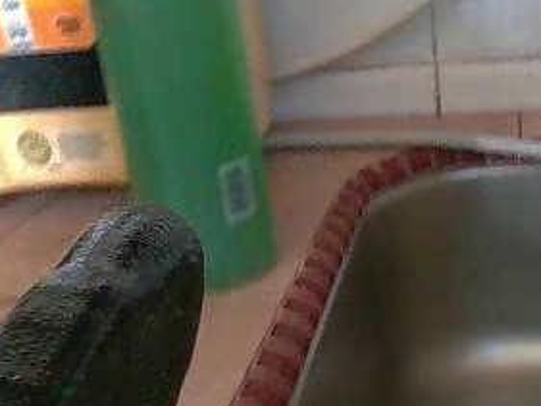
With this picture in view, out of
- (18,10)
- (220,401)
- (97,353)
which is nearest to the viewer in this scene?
(97,353)

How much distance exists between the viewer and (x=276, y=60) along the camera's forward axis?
0.561m

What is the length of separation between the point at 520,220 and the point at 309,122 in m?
0.171

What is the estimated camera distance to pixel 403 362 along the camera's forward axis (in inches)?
18.00

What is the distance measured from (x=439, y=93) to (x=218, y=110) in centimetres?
26.1

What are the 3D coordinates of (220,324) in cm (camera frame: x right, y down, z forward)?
(-2.0, 4.9, 32.2)

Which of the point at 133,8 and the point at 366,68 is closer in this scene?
the point at 133,8

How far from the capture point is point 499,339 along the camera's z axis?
1.607ft

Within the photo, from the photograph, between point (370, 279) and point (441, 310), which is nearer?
point (370, 279)

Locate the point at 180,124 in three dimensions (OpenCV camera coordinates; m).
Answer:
(-0.035, -0.032, 0.320)

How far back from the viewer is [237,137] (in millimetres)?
333

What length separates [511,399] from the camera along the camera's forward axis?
18.54 inches

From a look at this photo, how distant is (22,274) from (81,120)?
84 millimetres

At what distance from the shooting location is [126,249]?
90 millimetres

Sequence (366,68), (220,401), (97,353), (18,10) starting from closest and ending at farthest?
(97,353), (220,401), (18,10), (366,68)

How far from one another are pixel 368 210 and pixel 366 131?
4.20 inches

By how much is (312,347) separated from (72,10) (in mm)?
206

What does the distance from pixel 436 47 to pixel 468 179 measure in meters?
0.114

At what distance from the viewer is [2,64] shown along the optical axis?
419 mm

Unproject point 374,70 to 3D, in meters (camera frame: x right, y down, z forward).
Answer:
(0.074, -0.095, 0.546)

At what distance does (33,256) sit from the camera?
412 millimetres

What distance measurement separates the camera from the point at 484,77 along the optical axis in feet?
1.732

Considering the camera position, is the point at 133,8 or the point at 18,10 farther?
the point at 18,10
